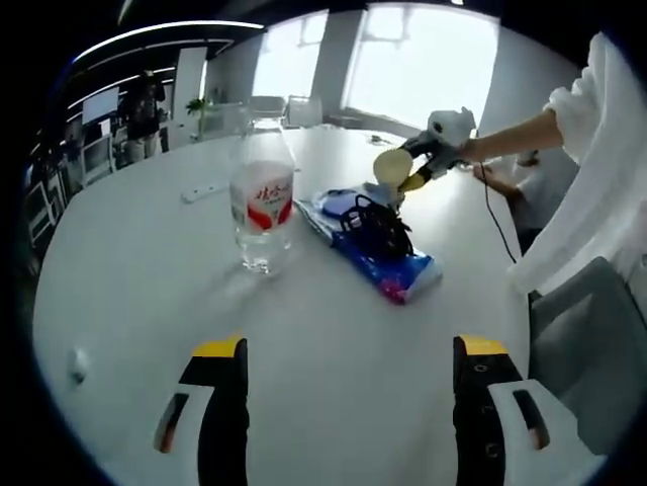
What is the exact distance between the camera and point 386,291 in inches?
8.84

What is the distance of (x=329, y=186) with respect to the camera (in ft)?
1.445

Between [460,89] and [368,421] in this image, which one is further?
[460,89]

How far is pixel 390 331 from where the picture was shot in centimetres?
19.5

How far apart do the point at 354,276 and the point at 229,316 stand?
142 millimetres

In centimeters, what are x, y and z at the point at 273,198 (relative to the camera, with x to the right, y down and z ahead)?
(-5.8, -4.2, 16.6)

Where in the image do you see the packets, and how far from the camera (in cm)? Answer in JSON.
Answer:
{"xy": [399, 271], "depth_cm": 24.4}

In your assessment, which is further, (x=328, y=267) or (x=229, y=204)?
(x=229, y=204)

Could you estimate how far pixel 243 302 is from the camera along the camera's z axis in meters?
0.190

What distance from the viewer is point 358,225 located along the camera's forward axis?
0.289 meters

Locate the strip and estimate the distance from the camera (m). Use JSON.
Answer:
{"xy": [202, 189], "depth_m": 0.351}

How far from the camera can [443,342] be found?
0.191 metres

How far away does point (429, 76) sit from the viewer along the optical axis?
1.671 metres

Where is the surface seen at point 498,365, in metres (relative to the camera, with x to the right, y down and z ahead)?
(0.069, 0.051, 0.067)

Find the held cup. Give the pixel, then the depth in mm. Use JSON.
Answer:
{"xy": [392, 164], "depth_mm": 333}

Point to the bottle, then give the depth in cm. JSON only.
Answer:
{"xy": [263, 203], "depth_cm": 16.2}

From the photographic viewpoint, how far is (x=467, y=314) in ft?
0.742

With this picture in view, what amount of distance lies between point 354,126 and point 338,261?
243.8cm

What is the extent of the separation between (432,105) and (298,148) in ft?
6.734

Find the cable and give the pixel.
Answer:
(376, 221)

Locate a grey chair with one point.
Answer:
[586, 344]

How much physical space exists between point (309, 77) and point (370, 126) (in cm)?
140.1

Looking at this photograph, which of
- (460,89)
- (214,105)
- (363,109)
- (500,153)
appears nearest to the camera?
(500,153)
